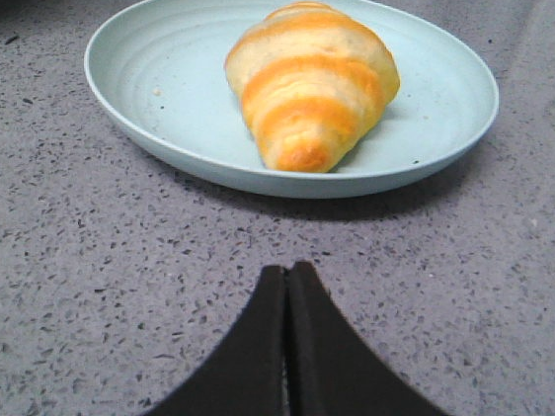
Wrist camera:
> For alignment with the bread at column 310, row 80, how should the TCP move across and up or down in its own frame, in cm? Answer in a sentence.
To center the bread at column 310, row 80 on the tool axis, the gripper moves 0.8 centimeters right and 3.4 centimeters up.
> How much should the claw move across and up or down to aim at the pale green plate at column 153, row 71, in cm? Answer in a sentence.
For the TCP to aim directly at the pale green plate at column 153, row 71, the required in-plane correction is 7.6 centimeters left and 2.7 centimeters up.
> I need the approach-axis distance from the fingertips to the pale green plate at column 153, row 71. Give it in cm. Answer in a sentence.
Counting only the direction the gripper points, the pale green plate at column 153, row 71 is ahead of the jaw tips by 17.1 centimeters.
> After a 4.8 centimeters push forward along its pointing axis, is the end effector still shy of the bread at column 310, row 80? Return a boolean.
true
